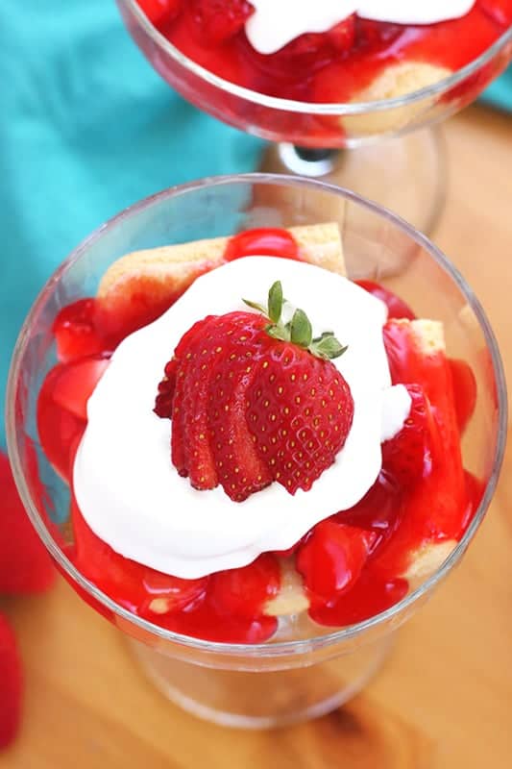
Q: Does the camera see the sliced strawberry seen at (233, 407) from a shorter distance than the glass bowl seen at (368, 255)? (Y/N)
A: Y.
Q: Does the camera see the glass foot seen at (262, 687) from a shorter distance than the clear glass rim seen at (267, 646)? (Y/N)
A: N.
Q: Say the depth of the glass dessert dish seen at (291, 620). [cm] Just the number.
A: 40.2
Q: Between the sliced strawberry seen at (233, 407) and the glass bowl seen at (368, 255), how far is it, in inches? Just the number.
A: 3.5
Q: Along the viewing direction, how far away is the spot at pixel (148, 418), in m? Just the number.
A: 0.392
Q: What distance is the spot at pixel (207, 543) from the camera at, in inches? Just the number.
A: 15.2
